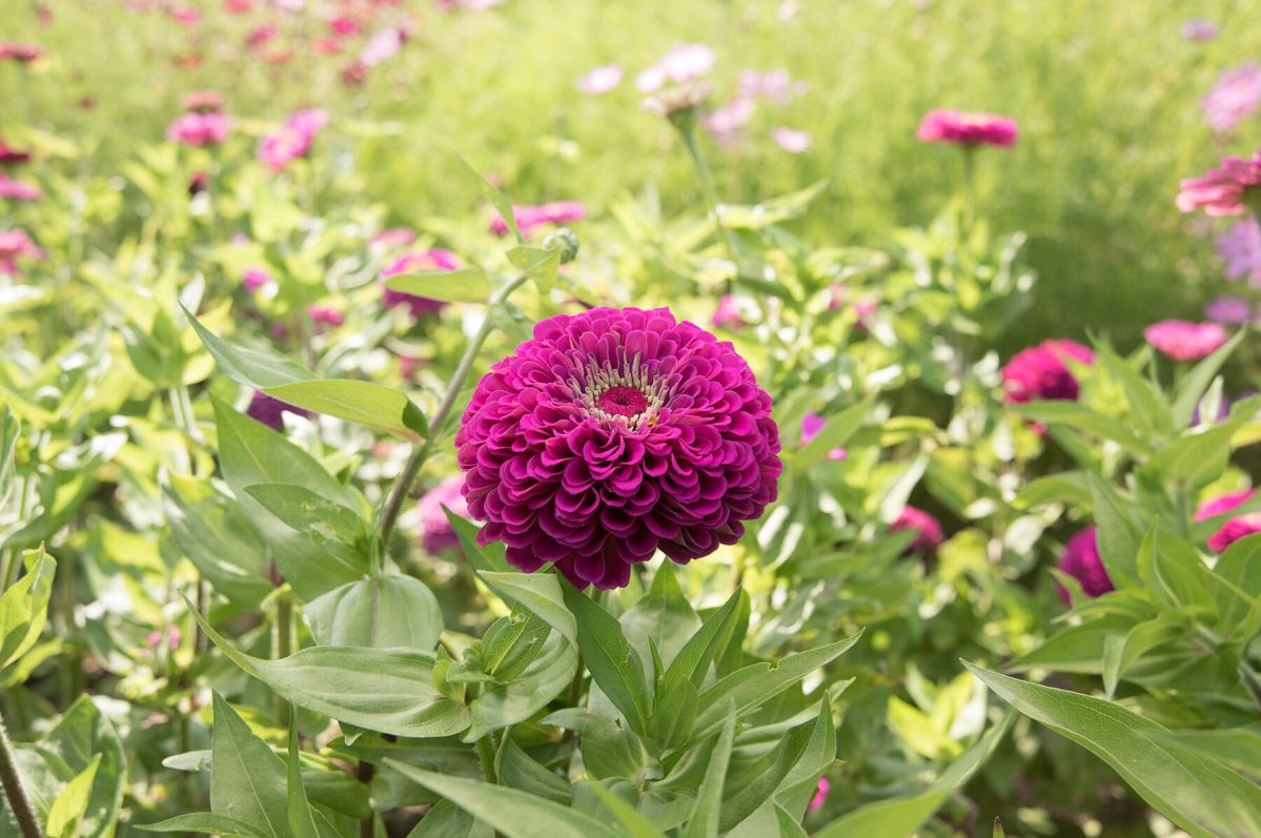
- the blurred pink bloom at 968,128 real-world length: 2.5 in
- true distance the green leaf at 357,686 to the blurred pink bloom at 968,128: 26.5 in
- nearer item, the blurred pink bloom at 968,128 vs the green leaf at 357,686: The green leaf
